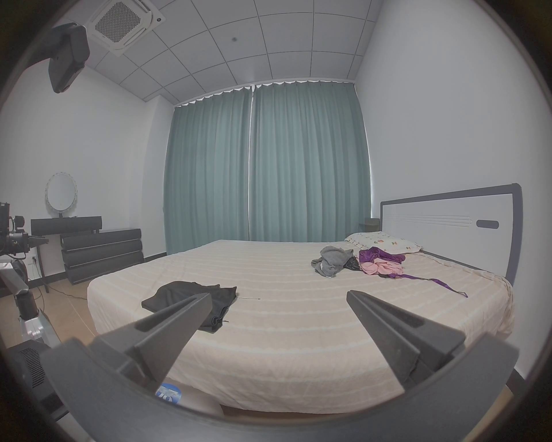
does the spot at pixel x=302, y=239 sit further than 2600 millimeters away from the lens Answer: No
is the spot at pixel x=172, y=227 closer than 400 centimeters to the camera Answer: Yes
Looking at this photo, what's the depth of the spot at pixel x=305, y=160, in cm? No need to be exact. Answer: Roughly 190 centimeters
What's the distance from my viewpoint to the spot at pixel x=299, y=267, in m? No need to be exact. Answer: Roughly 0.85 meters
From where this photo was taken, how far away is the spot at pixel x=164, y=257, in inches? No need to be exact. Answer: Roughly 37 inches
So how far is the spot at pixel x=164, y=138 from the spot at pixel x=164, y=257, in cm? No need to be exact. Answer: Roughly 243 centimeters
